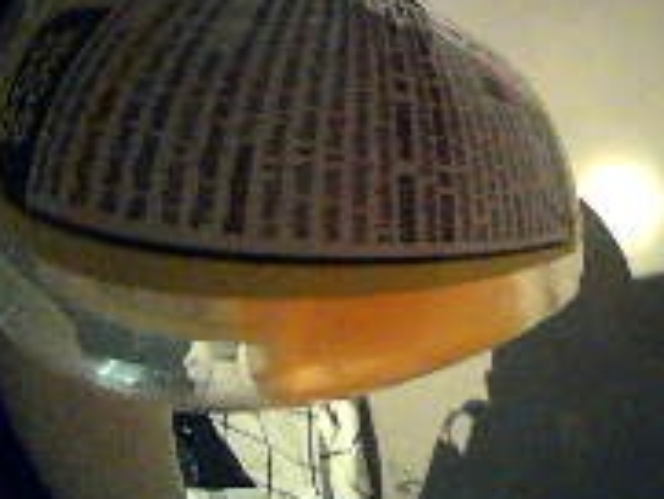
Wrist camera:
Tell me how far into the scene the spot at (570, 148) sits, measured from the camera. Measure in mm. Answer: about 102 millimeters
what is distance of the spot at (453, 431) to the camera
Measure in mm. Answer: about 148 millimeters
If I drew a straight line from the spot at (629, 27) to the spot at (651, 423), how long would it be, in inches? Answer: about 9.1 inches
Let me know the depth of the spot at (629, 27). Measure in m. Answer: about 0.062 meters
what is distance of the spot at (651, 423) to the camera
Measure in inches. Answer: about 2.0 inches
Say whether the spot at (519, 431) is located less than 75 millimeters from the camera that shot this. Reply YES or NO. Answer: NO
